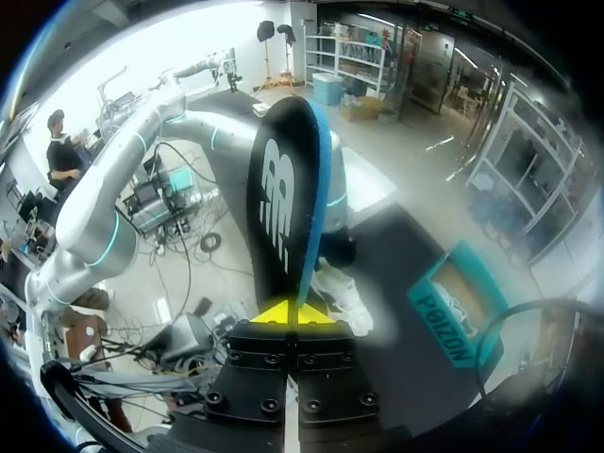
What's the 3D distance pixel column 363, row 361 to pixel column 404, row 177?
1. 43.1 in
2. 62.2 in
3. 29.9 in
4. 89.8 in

4

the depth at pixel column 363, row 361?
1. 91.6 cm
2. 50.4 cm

2

